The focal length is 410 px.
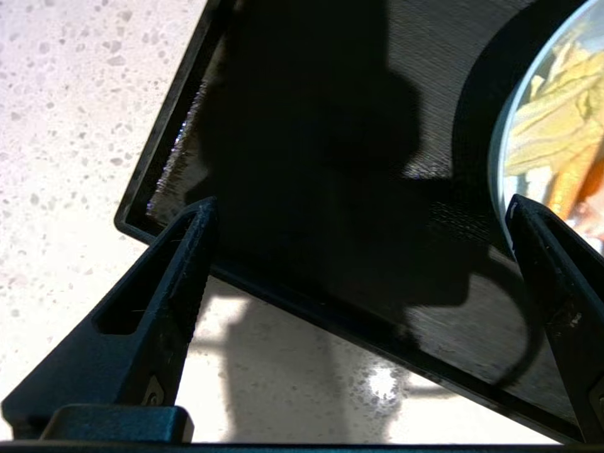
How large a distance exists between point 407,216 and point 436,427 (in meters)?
0.108

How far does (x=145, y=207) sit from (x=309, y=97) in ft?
0.284

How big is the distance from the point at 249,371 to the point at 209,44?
0.149 meters

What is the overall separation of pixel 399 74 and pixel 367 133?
28 millimetres

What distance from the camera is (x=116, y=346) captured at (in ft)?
0.253

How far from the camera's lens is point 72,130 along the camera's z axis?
0.189 m

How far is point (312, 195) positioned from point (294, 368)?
0.085 m

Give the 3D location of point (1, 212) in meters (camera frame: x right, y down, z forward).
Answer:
(-0.138, -0.006, 0.197)

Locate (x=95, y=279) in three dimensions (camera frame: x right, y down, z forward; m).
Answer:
(-0.096, 0.025, 0.198)

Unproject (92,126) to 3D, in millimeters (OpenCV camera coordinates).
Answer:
(-92, -44, 188)

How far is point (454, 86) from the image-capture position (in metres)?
0.172

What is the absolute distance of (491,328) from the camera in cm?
19.0

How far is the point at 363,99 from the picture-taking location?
176 millimetres

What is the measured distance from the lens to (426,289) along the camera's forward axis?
0.189m

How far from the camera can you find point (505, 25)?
16.6cm

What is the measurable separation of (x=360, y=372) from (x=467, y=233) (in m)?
0.084

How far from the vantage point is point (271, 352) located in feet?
0.650

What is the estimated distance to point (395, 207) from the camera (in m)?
0.183
